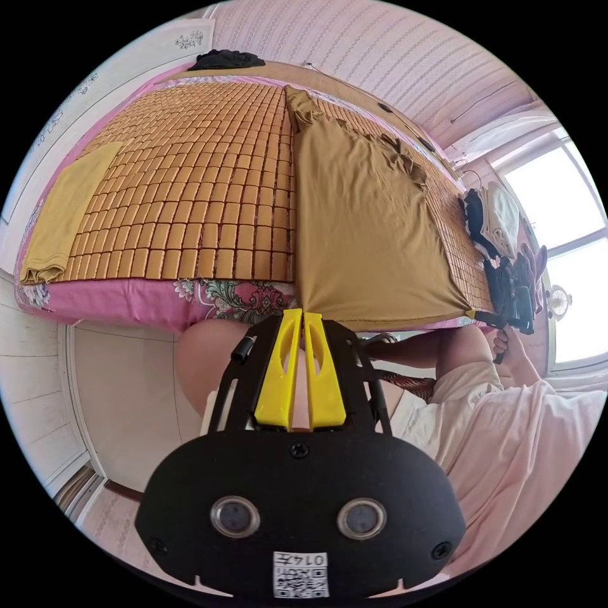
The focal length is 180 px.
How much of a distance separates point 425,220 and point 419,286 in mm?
247

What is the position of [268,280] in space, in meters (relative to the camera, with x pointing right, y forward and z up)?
(-0.050, 0.228, 0.040)

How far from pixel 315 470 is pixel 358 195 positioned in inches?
16.34

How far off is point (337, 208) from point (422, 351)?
585 mm

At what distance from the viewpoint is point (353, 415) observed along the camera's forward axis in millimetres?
61

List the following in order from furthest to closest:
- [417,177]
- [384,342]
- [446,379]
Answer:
1. [384,342]
2. [417,177]
3. [446,379]

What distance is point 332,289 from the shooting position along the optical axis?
259 mm

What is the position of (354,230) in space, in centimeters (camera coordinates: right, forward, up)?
(8.7, 29.6, 14.5)

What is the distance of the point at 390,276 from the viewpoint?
0.31m

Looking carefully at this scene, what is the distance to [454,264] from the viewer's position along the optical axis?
446mm

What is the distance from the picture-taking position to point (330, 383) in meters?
0.07

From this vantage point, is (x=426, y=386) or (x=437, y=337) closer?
(x=426, y=386)

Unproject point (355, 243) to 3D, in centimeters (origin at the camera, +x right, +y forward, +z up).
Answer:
(8.6, 29.1, 11.7)

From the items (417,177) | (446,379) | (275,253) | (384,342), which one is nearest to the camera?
(275,253)

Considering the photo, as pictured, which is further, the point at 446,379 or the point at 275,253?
the point at 446,379

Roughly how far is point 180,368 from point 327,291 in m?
0.22

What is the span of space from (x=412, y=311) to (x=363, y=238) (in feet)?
0.59

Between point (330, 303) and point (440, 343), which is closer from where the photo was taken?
point (330, 303)

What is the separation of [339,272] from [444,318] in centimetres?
34.4

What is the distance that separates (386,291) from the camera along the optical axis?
30.3 cm

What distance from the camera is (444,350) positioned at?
1.563 ft

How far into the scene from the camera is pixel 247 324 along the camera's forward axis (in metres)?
0.23

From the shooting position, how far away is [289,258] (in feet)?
0.79
